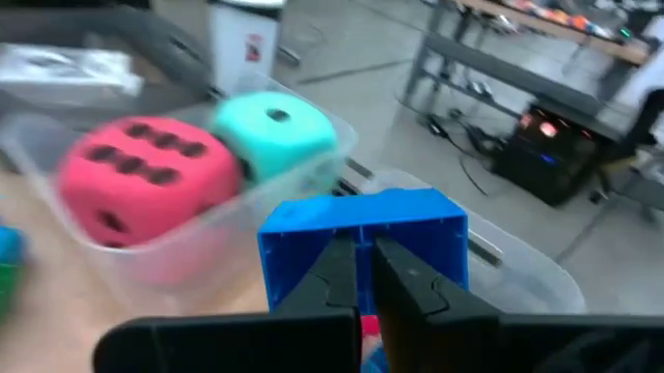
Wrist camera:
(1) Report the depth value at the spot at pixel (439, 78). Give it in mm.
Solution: Depth: 2608 mm.
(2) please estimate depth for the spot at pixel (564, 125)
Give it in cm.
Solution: Somewhere near 188.6 cm.
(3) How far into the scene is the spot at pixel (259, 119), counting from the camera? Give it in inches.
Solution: 9.7 in, roughly.
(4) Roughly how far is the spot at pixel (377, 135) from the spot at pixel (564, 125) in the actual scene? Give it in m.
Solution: 1.064 m or so.
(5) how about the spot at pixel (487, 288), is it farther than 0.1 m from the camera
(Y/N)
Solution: Y.
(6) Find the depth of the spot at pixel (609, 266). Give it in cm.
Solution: Depth: 165.6 cm.
